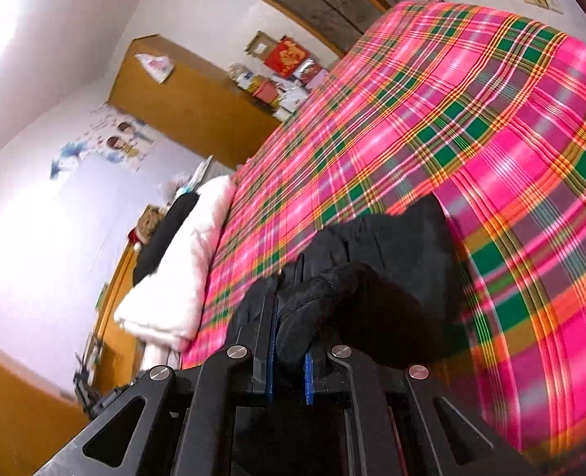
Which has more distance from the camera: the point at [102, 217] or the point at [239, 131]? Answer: the point at [239, 131]
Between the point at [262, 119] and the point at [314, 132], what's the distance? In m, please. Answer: about 1.68 m
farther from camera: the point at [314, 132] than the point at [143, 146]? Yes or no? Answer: no
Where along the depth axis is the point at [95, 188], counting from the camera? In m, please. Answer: about 1.52 m
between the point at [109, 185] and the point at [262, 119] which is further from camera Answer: the point at [262, 119]
